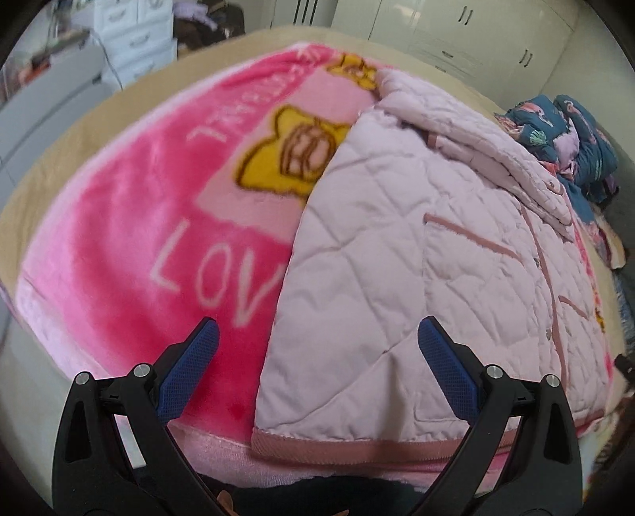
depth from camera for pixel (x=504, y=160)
0.271 meters
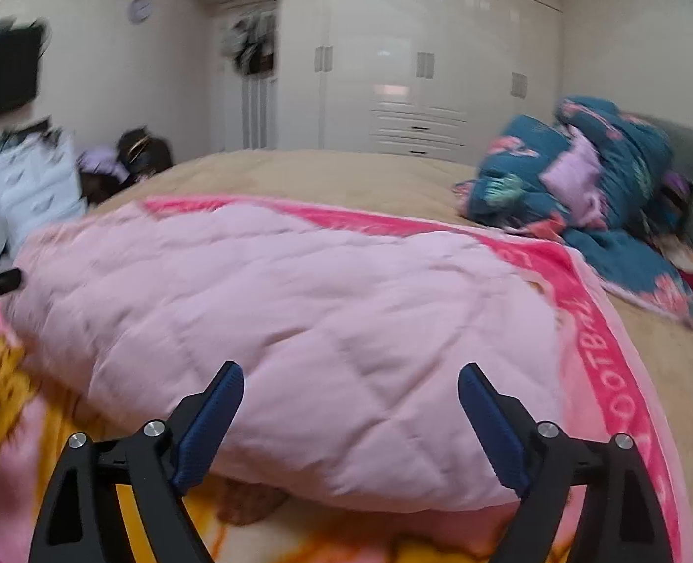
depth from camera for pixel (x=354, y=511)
0.162 meters
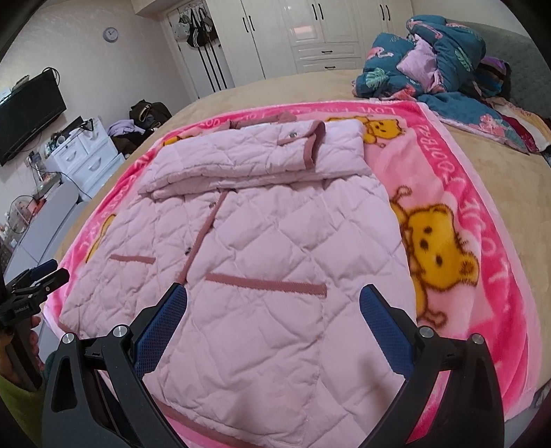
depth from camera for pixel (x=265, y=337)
0.180 meters
